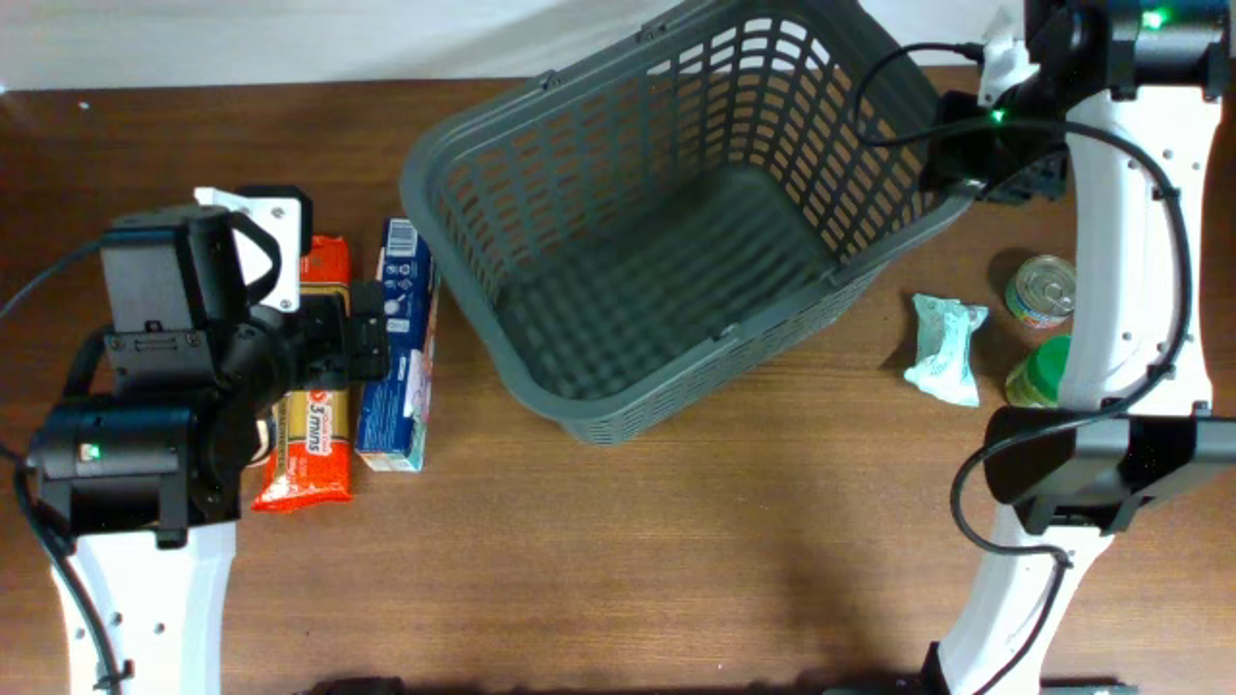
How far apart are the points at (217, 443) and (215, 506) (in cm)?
3.1
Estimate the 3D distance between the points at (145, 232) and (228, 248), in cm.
4.5
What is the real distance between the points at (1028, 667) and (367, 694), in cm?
49.5
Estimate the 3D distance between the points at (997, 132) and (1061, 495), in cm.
25.5
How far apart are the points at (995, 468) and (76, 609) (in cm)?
51.9
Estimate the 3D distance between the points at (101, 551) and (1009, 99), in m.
0.607
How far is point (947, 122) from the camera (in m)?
0.656
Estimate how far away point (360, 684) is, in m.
0.702
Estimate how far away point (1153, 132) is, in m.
0.477
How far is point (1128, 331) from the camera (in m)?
0.477
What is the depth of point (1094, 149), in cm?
49.8
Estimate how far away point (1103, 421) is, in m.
0.472
